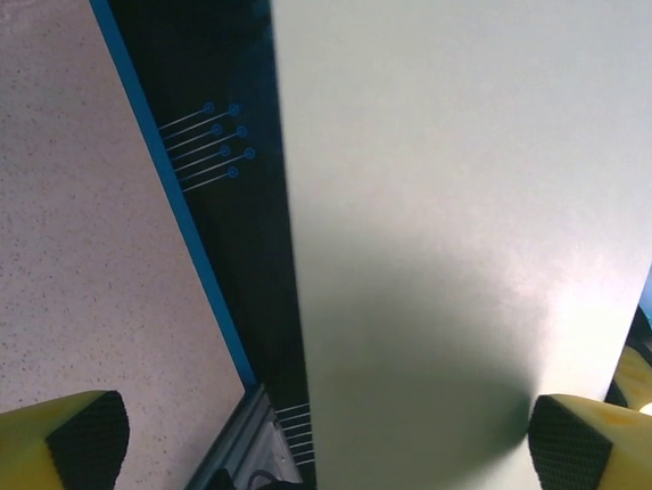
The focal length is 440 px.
Q: How far into the scene is the spot at pixel (114, 351), counting from the camera? No need to be exact.
A: 0.47 m.
Q: Hey, which is nearer the camera, the spot at pixel (197, 16) or the spot at pixel (529, 399)?
A: The spot at pixel (529, 399) is nearer the lens.
Q: Give the range difference of the spot at pixel (303, 467) relative to the spot at pixel (43, 391). No need to be exact.
A: About 0.44 m.
Q: The spot at pixel (207, 72) — depth? No need to be exact.
A: Roughly 0.72 m.
Q: Give me the depth of the spot at pixel (95, 21). No need to be exact.
A: 0.65 m or so.
